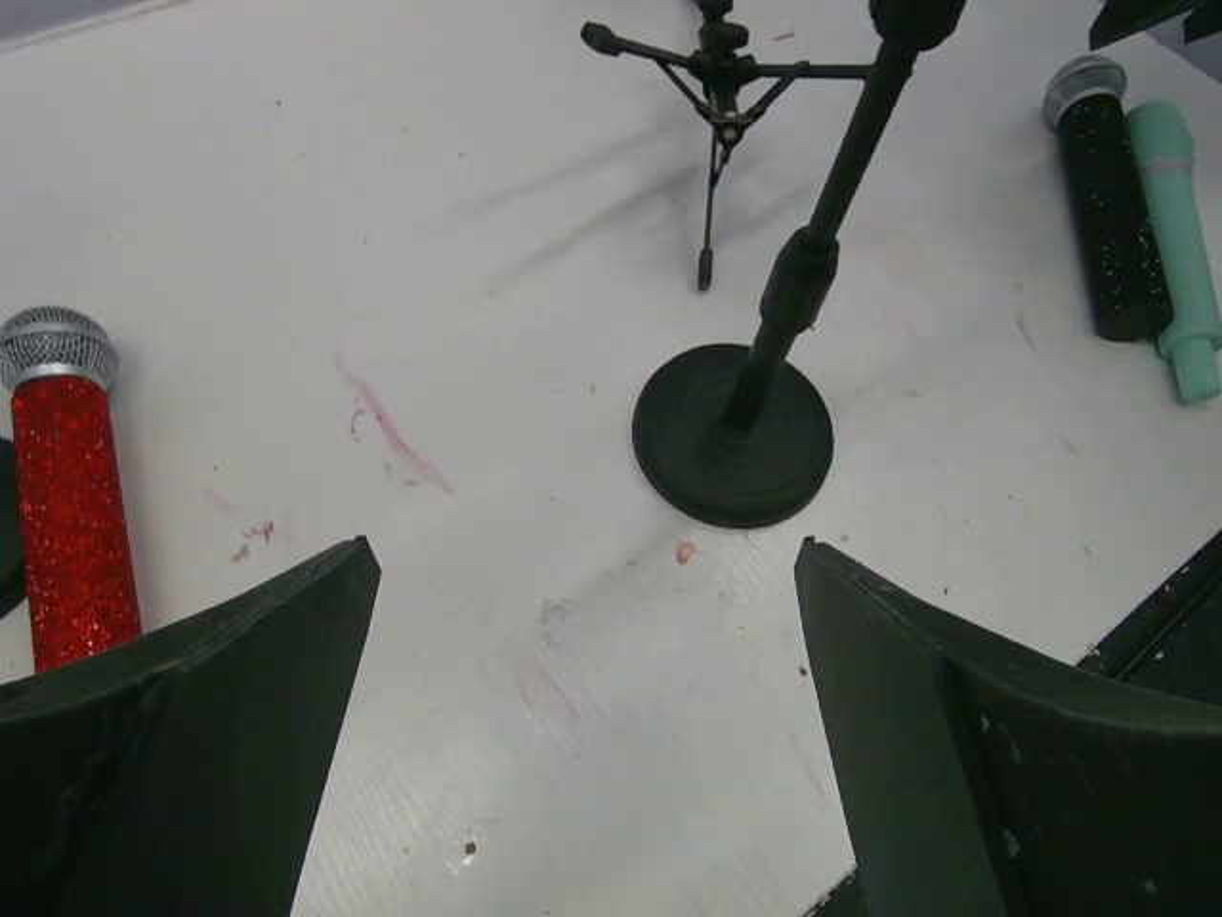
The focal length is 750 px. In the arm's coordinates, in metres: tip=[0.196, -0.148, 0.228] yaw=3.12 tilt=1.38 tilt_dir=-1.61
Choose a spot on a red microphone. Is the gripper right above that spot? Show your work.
Red microphone: pixel (58, 354)
Where the gripper would land: (563, 737)
Error right in the image ~ -0.249 m
Error up in the image ~ 0.163 m
Image right, in the arm's axes = (cos(yaw), sin(yaw)) = (cos(3.12), sin(3.12)) = (-1.000, 0.022)
Image up, in the arm's axes = (-sin(yaw), cos(yaw)) = (-0.022, -1.000)
Move = error right * image right + error up * image up = -0.249 * (-1.000, 0.022) + 0.163 * (-0.022, -1.000) = (0.245, -0.168) m
Target = tip + move = (0.196, -0.148) + (0.245, -0.168) = (0.441, -0.316) m
Length of the move = sqrt(0.245**2 + (-0.168)**2) = 0.297 m
Lined up (within 0.02 m)? 0.297 >= 0.02, so no
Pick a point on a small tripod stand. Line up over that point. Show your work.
Small tripod stand: pixel (718, 67)
Where the gripper would land: (563, 737)
Error right in the image ~ 0.076 m
Error up in the image ~ 0.358 m
Image right, in the arm's axes = (cos(yaw), sin(yaw)) = (cos(3.12), sin(3.12)) = (-1.000, 0.022)
Image up, in the arm's axes = (-sin(yaw), cos(yaw)) = (-0.022, -1.000)
Move = error right * image right + error up * image up = 0.076 * (-1.000, 0.022) + 0.358 * (-0.022, -1.000) = (-0.084, -0.356) m
Target = tip + move = (0.196, -0.148) + (-0.084, -0.356) = (0.112, -0.504) m
Length of the move = sqrt((-0.084)**2 + (-0.356)**2) = 0.366 m
Already lined up (within 0.02 m)? 0.366 >= 0.02, so no
